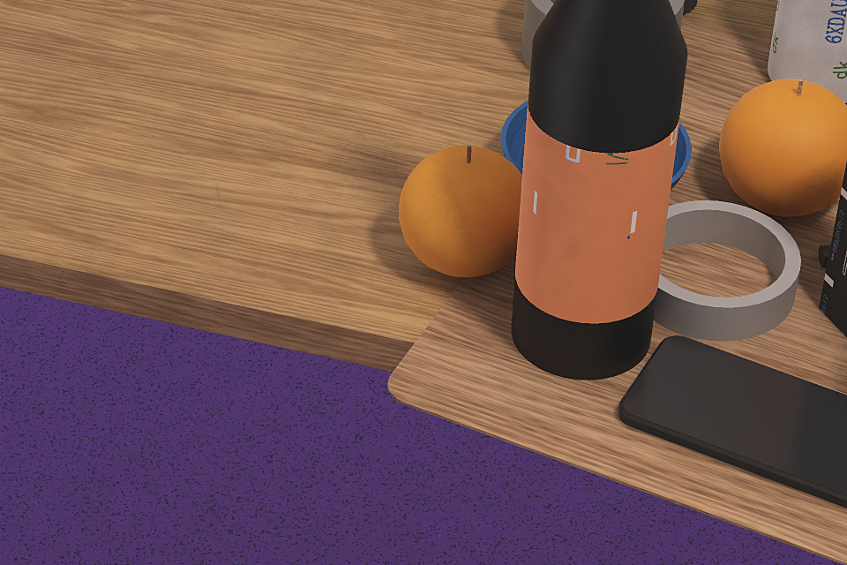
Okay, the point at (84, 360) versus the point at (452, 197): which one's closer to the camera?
The point at (452, 197) sits closer.
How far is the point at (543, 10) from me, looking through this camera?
The depth is 4.5 ft.
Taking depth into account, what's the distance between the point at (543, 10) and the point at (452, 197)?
Close to 0.7 ft.
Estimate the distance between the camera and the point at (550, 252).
Roughly 3.8 ft from the viewpoint.
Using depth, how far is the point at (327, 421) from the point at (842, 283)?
Just about 4.1 ft.
